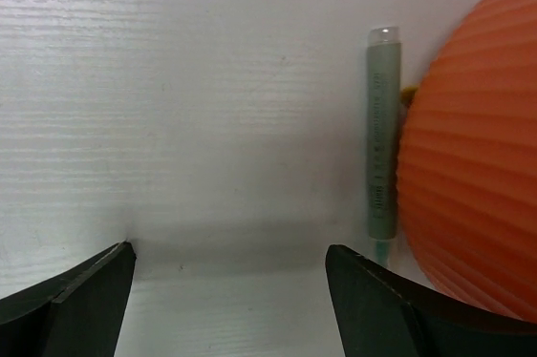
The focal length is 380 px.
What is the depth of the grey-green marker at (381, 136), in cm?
13.9
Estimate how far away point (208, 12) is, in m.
0.132
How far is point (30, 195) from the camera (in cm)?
14.1
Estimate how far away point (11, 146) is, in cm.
13.6
